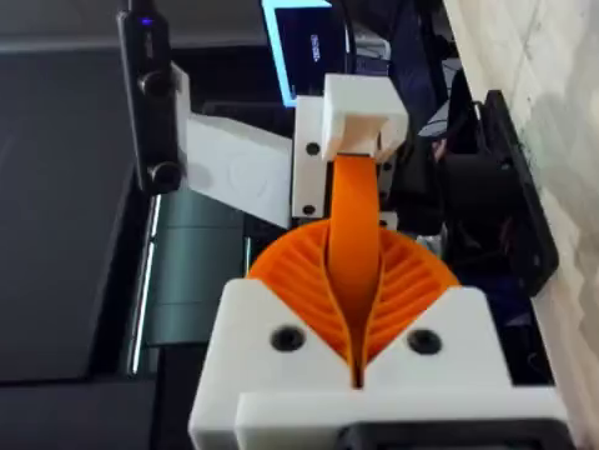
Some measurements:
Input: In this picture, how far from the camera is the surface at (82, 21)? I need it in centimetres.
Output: 346.2 centimetres
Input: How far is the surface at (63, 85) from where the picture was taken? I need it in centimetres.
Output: 348.5 centimetres
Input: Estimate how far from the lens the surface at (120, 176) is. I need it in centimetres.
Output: 307.0 centimetres
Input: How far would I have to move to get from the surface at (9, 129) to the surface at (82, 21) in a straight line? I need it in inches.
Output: 36.8 inches
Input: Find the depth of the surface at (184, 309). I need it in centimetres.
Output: 334.2 centimetres
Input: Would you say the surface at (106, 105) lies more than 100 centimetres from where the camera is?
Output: Yes
